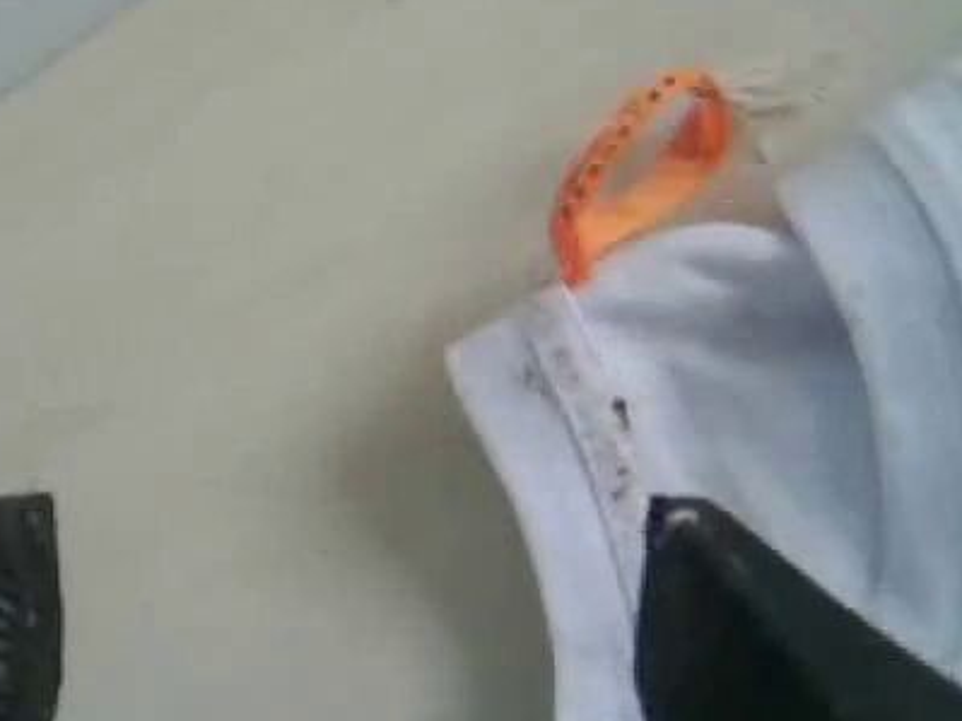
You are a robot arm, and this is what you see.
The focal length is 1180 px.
Measured along the approach axis, the fingertips are short of the orange tag at (x=591, y=223) by 0.131 m.
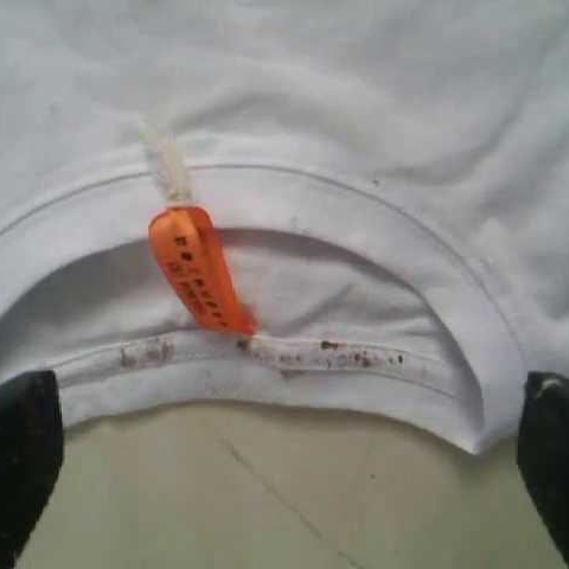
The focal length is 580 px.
Measured along the approach axis, the fingertips are short of the white T-shirt at (x=430, y=180) by 0.068 m.
